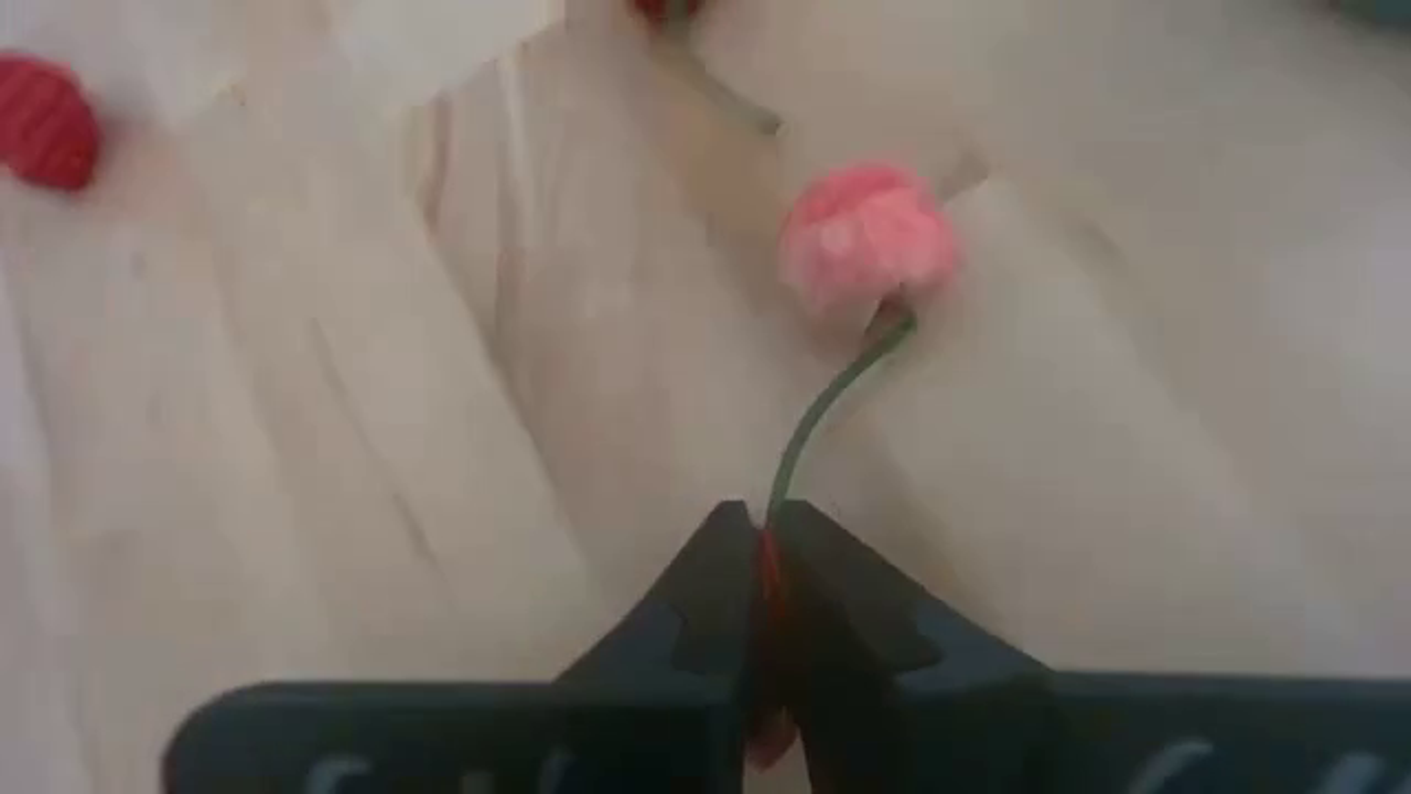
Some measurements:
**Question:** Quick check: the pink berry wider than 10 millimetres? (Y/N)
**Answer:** Y

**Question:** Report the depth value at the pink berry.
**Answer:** Measured from the camera, the pink berry is 102 millimetres away.

